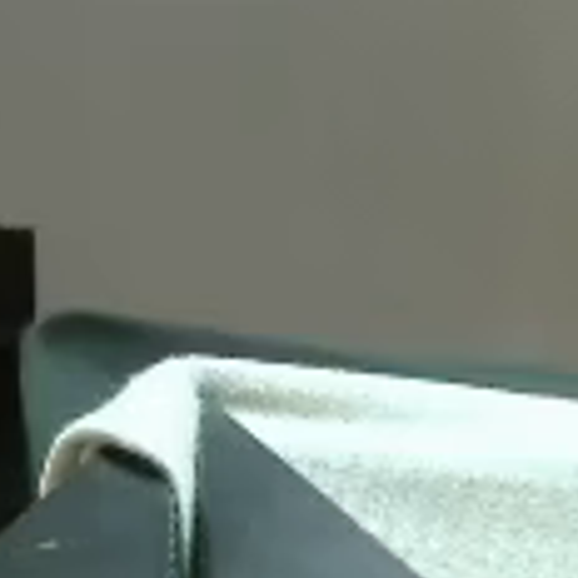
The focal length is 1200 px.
the spot at (211, 211) camera depth = 28.4cm
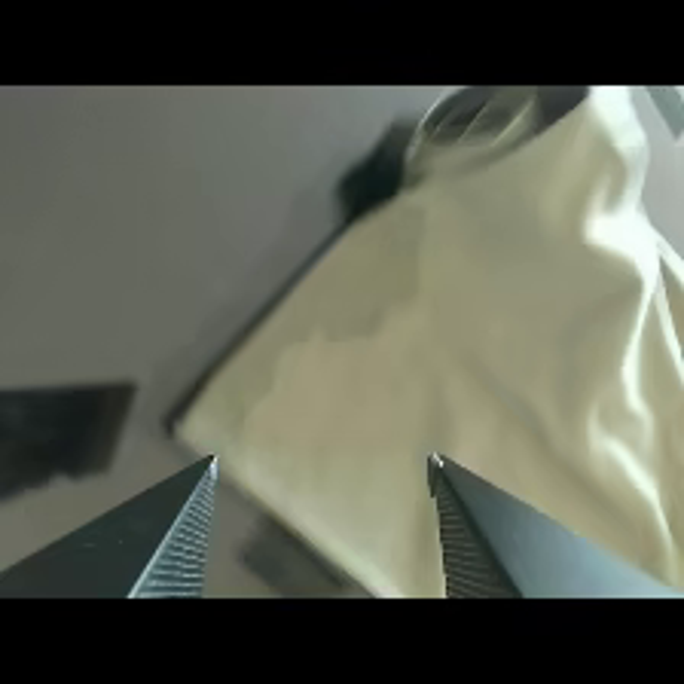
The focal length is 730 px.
the spot at (316, 319) camera depth = 31.2cm
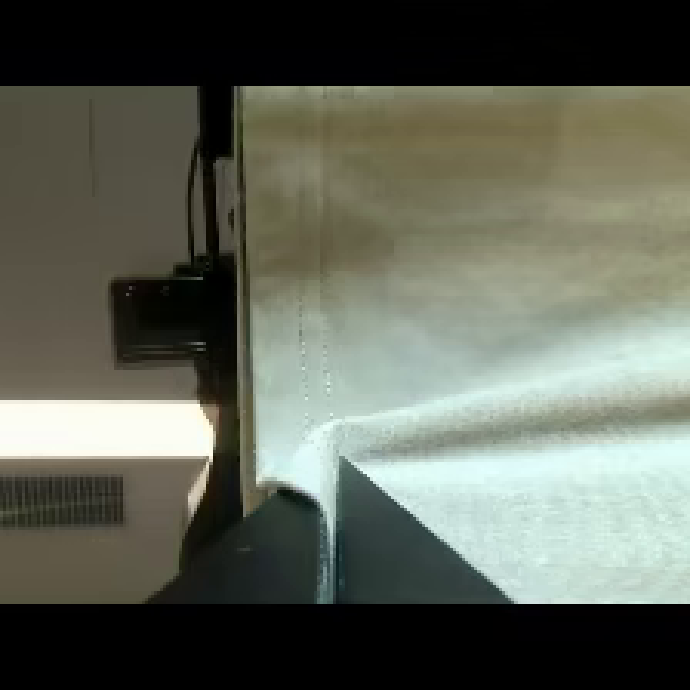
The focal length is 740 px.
the spot at (38, 463) camera depth = 21.6cm
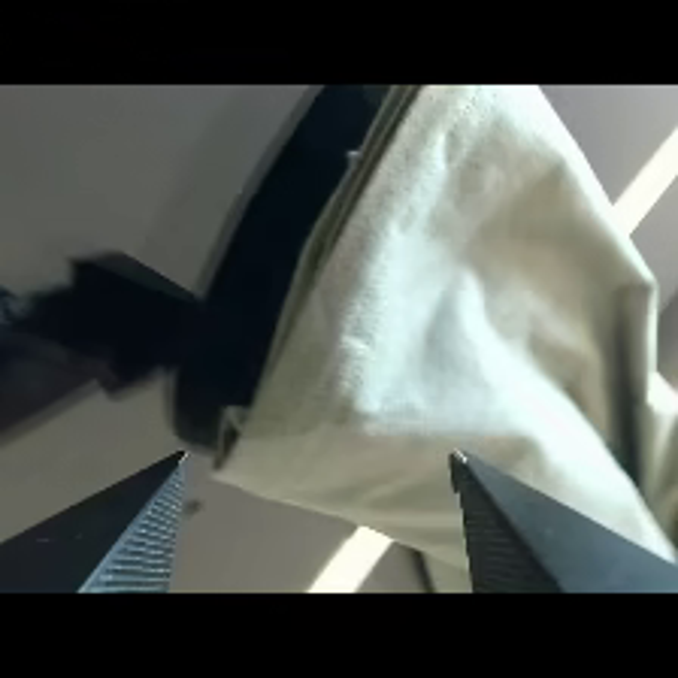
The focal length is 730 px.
the spot at (40, 131) camera depth = 16.9cm
